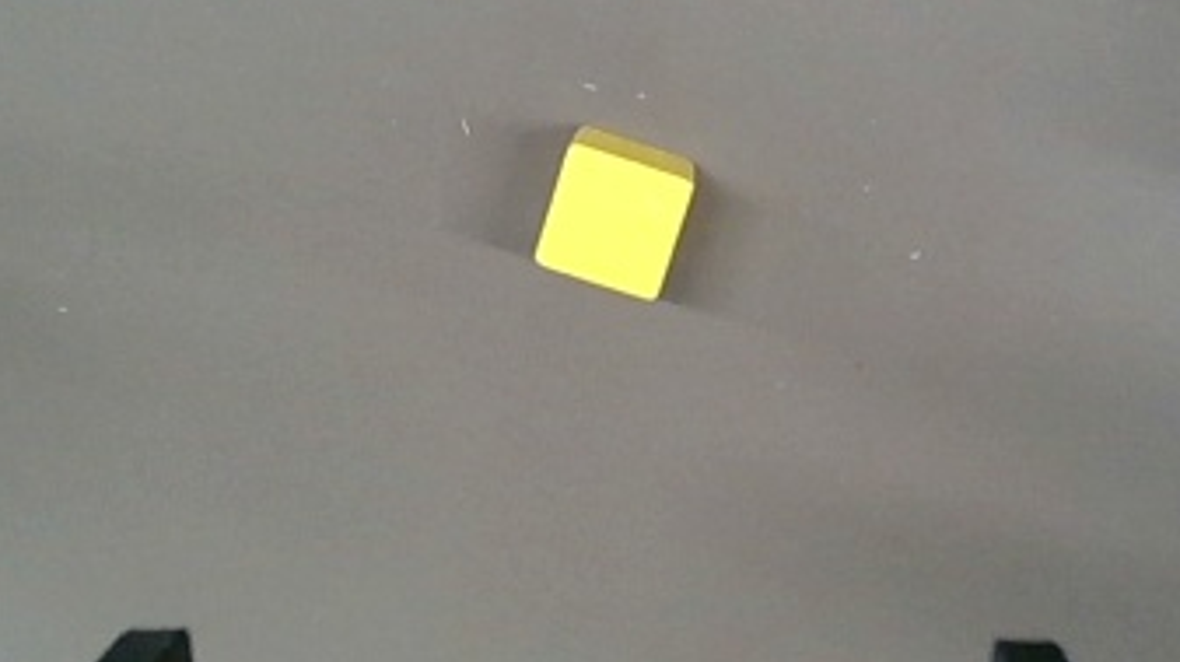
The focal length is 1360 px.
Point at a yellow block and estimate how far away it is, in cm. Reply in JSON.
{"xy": [614, 215], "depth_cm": 51.3}
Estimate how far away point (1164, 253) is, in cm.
56.0
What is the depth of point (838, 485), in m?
0.582
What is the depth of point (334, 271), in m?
0.574
